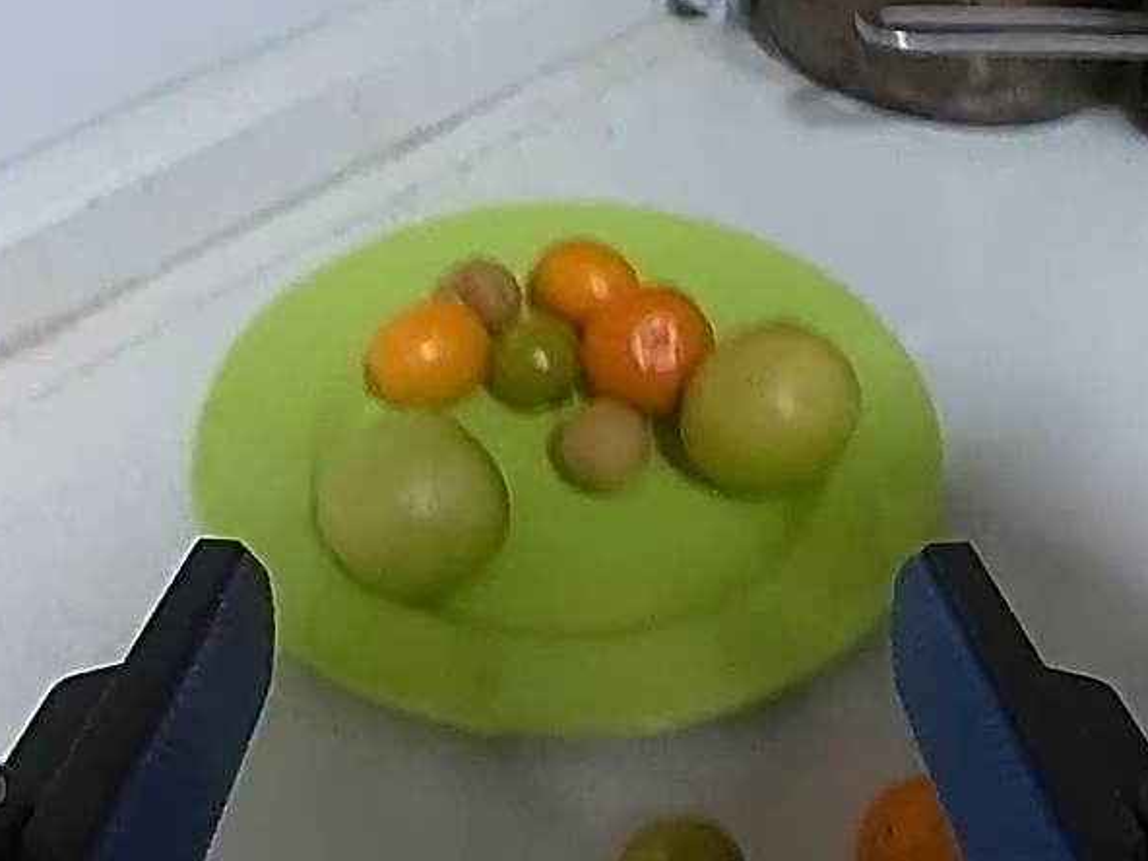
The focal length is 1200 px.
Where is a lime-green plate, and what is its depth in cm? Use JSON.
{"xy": [654, 605], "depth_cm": 31.5}
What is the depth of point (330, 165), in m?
0.49
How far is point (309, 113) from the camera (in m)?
0.47
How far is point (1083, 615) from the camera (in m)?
0.31
